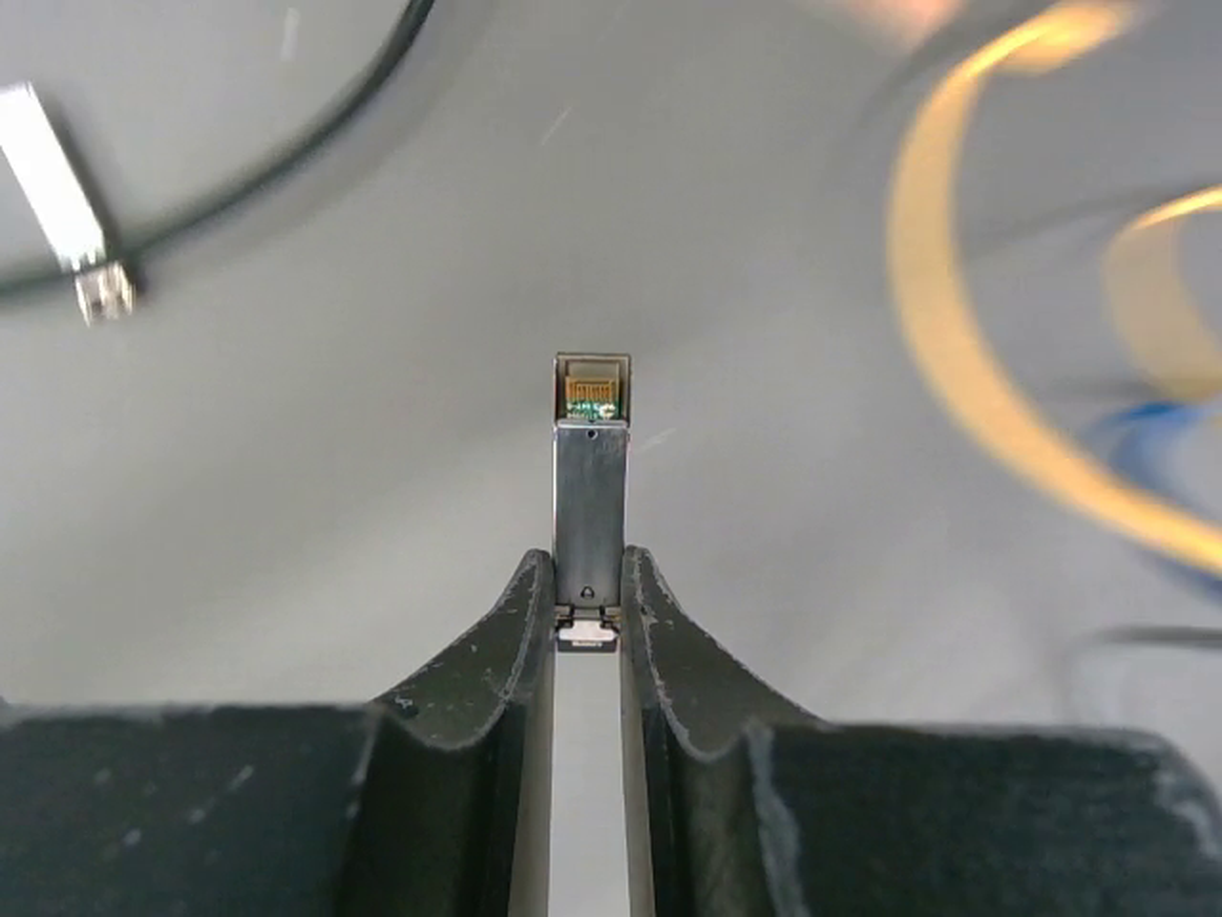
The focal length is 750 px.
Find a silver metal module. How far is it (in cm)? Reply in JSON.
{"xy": [31, 148], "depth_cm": 20.0}
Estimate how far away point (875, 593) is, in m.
0.306
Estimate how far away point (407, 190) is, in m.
0.225
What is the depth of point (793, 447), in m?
0.278
